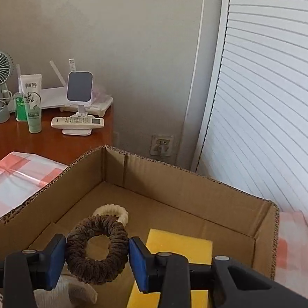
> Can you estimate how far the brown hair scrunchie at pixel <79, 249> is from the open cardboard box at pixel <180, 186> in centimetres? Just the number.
23.1
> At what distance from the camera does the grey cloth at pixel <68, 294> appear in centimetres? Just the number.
18.9
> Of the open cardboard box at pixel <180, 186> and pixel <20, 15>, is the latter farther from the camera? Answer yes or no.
Yes.
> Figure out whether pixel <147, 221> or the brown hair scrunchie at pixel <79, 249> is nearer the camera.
brown hair scrunchie at pixel <79, 249>
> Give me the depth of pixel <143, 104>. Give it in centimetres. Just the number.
92.5
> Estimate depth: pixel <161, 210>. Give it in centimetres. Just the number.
35.2
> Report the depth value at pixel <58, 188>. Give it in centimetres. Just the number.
28.8
